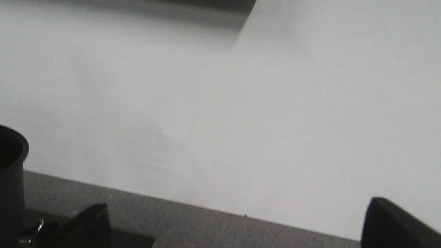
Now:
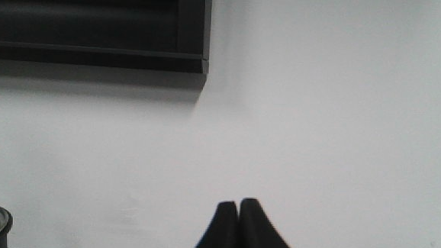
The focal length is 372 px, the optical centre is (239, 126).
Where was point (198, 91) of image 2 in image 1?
[245, 15]
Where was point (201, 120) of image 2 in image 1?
[246, 51]
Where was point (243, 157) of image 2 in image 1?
[291, 99]
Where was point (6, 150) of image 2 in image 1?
[29, 68]
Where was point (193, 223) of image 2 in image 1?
[228, 167]
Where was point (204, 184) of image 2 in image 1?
[244, 126]
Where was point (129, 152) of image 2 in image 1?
[161, 82]
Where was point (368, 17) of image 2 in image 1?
out of view
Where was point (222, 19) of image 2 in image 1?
out of view
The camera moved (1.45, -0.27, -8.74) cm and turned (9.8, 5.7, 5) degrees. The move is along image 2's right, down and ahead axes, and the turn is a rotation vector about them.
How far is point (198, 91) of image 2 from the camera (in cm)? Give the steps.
Same point in image 1: (245, 15)
Lens distortion: small
Without the rotation = (245, 15) rotated by (-9.8, -5.7, -5) degrees = (202, 83)
Disparity in y = 83 − 91 = -8 px, too small to triangulate
Depth by eye ≈ 58.6 cm
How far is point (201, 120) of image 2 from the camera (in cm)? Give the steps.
Same point in image 1: (246, 51)
Lens distortion: small
Without the rotation = (246, 51) rotated by (-9.8, -5.7, -5) degrees = (205, 117)
Disparity in x = 205 − 201 = 4 px, too small to triangulate
Depth by eye ≈ 59.1 cm
